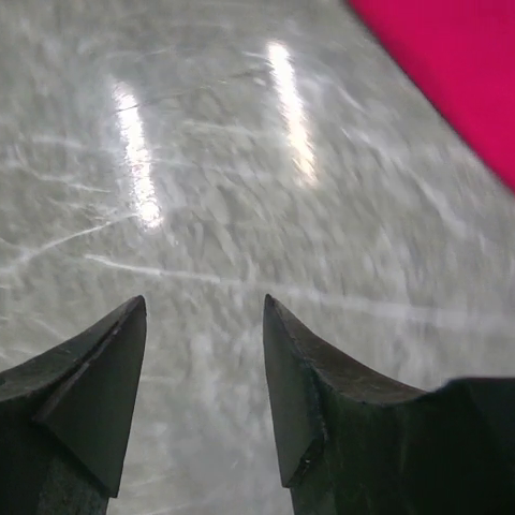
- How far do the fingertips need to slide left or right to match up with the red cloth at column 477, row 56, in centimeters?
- 17.0 centimeters to the right
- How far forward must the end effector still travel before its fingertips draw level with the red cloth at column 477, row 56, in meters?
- 0.188 meters
